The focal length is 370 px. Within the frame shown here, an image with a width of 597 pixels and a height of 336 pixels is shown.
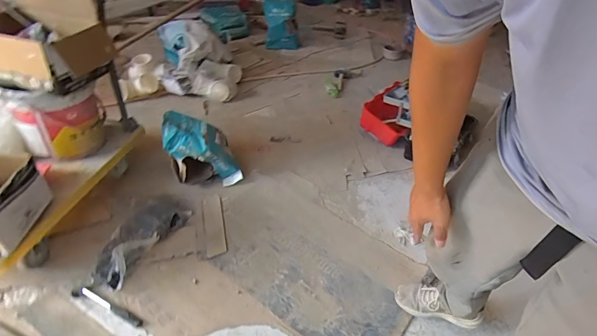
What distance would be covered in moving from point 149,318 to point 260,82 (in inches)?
62.69

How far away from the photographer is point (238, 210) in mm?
1512

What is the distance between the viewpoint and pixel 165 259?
1302 millimetres

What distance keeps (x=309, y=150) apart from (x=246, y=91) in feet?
2.19

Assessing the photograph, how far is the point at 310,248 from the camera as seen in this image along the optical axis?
4.526 feet

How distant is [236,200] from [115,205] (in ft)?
1.56

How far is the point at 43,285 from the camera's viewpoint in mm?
1218

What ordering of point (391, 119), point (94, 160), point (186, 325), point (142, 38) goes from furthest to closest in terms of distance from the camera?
point (142, 38), point (391, 119), point (94, 160), point (186, 325)

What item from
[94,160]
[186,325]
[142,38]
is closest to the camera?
[186,325]

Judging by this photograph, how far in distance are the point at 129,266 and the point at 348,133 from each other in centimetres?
124.3

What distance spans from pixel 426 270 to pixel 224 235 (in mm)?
758

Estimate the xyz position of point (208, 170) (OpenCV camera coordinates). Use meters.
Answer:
(-0.382, 0.009, 1.578)

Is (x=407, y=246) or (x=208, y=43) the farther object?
(x=208, y=43)

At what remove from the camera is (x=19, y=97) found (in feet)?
4.11

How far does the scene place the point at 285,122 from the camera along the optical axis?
6.717 feet

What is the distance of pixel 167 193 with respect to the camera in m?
1.55

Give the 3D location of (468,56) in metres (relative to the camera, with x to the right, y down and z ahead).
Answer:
(0.209, -0.138, 0.440)

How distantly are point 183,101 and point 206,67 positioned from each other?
24.4cm

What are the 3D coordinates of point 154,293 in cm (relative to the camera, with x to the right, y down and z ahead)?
(-46.6, 40.7, 120.9)

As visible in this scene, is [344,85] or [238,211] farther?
[344,85]

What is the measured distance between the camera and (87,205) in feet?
4.78

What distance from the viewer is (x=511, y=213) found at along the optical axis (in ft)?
1.72
